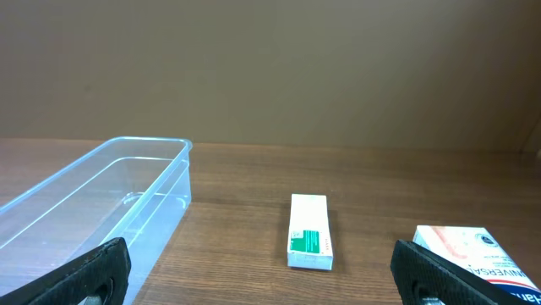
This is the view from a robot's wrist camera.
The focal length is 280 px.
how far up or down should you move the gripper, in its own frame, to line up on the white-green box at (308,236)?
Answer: down 16.1 cm
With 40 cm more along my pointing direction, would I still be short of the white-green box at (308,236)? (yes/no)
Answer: no
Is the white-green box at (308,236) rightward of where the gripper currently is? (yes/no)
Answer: yes
